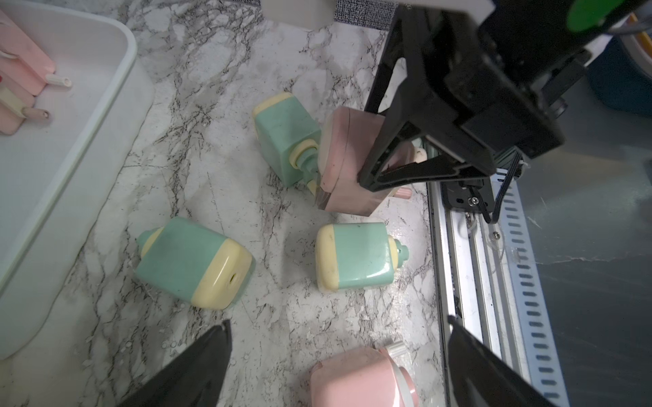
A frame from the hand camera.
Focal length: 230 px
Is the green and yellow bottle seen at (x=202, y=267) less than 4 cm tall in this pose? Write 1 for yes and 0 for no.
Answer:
0
